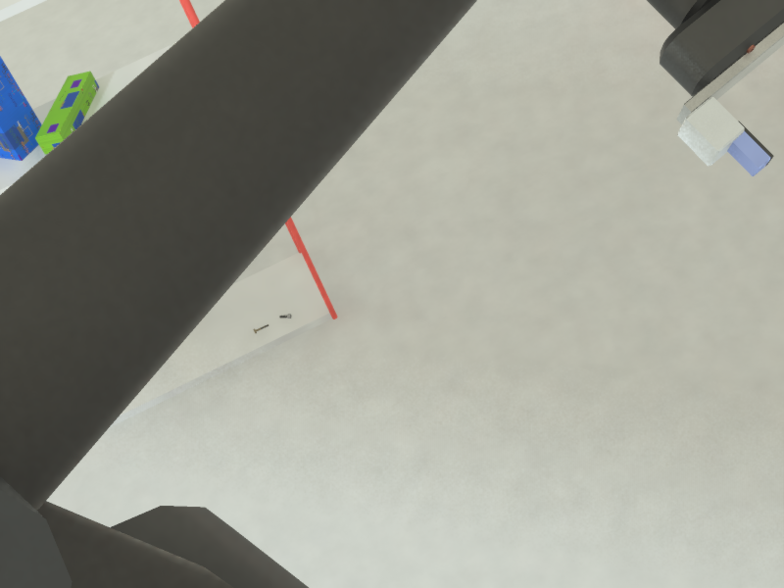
In camera coordinates, pixel column 51, row 262 has a depth of 346 mm.
Measured from the camera, pixel column 64, row 434 is 340 mm away.
Depth comparison of pixel column 144, row 275 and pixel column 576, row 369: the farther is pixel column 576, row 369.
The distance from the camera to pixel column 321, row 230 comes out to 2571 mm.
